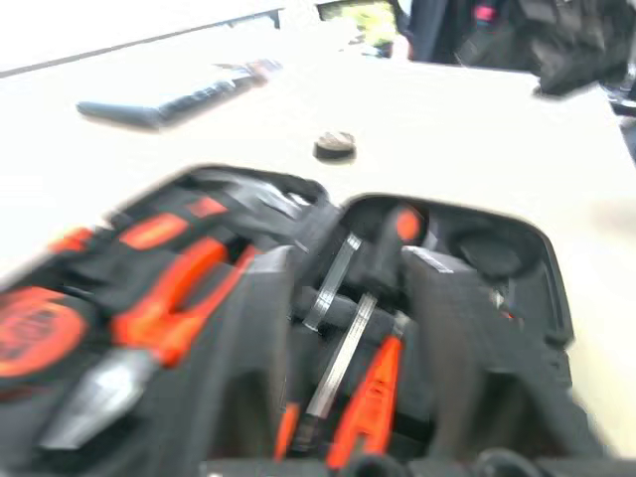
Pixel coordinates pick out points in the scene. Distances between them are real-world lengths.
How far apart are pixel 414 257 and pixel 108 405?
0.141 metres

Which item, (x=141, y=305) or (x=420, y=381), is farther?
(x=141, y=305)

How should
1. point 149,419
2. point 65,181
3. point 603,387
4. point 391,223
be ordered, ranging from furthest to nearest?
point 65,181, point 391,223, point 603,387, point 149,419

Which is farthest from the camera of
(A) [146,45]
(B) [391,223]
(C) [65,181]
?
(A) [146,45]

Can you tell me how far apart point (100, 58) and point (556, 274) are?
0.958 meters

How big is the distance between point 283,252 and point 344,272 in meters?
0.120

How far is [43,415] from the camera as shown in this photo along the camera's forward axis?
16.0cm

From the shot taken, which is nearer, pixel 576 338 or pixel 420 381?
pixel 420 381

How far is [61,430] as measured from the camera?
0.154 metres

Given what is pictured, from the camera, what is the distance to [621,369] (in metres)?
0.197

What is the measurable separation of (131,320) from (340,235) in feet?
0.446

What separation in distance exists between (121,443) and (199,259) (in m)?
0.110

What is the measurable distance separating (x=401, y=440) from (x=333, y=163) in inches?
11.47

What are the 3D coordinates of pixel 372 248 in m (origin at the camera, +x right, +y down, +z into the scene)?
(0.035, 0.005, 0.252)

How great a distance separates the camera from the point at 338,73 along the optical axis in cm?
71.2

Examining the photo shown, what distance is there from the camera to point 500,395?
79 mm

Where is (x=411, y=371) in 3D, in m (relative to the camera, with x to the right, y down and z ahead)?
(0.042, 0.059, 0.176)

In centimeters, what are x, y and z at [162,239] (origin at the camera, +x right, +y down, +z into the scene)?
(-10.0, -0.1, 25.3)

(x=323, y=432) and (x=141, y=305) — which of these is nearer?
(x=323, y=432)

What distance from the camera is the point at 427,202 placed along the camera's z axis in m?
0.284

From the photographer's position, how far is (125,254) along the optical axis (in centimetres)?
24.3

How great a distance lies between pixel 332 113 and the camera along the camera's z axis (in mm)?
526

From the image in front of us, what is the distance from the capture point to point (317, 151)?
0.413 m
